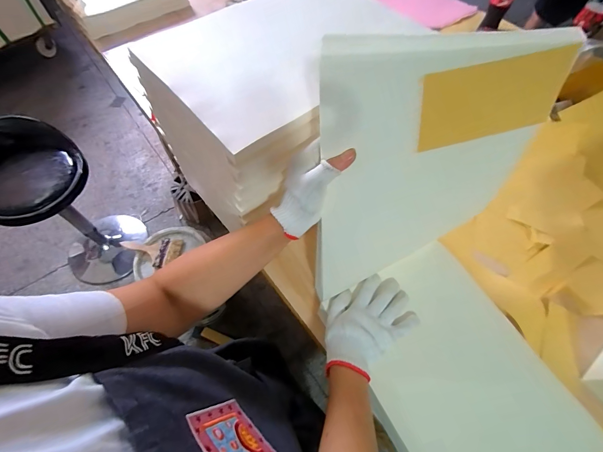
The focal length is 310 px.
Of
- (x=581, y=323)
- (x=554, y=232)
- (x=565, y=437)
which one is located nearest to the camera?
(x=565, y=437)

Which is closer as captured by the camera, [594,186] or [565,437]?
[565,437]

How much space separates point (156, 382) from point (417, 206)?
0.375 metres

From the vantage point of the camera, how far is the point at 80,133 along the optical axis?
1966 millimetres

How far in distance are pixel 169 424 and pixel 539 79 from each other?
18.48 inches

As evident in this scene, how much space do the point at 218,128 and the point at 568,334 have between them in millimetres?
709

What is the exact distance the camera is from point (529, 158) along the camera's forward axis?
0.734m

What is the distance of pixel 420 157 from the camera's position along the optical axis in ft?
1.201

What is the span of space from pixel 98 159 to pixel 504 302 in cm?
205.1

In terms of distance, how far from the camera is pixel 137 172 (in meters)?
1.764

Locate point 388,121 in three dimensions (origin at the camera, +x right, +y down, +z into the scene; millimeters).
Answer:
(93, -112, 331)

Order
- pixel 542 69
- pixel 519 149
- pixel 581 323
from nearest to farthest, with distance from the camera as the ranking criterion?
pixel 542 69 < pixel 519 149 < pixel 581 323

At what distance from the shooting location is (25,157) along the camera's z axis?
3.527 feet

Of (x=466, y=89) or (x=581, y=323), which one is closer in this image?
(x=466, y=89)

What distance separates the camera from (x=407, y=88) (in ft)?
1.011

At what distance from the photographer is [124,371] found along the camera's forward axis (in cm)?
25.0

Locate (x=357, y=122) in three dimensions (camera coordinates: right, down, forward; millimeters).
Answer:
(60, -111, 334)

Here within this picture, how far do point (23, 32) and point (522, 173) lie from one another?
2.739 metres

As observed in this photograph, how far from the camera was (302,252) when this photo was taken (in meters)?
0.694

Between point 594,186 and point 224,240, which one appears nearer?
point 224,240

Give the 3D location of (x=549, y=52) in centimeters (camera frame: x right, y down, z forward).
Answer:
(24.2, -16.9, 30.2)

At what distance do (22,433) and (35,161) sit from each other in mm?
1225

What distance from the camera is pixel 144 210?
1.647 m
